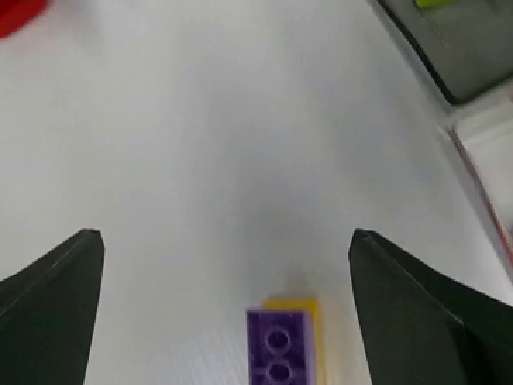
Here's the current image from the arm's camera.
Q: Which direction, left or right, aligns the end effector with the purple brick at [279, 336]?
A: right
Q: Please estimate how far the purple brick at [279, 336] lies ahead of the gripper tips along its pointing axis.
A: approximately 0.038 m
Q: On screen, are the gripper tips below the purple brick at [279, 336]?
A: no
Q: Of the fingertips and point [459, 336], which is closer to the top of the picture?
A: the fingertips
